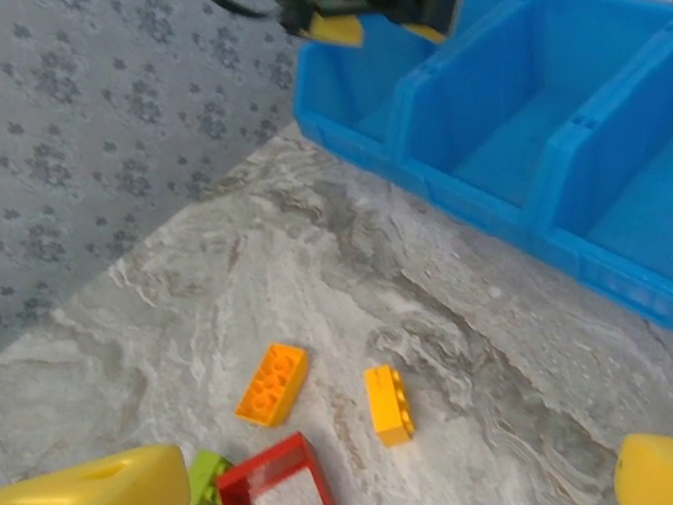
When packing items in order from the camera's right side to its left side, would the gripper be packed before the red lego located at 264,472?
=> yes
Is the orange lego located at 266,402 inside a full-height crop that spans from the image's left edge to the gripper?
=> yes
